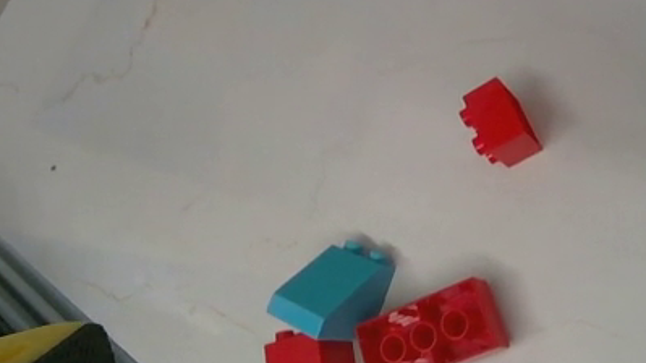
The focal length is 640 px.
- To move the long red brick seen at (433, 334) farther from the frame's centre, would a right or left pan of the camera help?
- Left
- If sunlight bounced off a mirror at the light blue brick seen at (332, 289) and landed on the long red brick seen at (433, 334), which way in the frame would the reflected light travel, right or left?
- Right
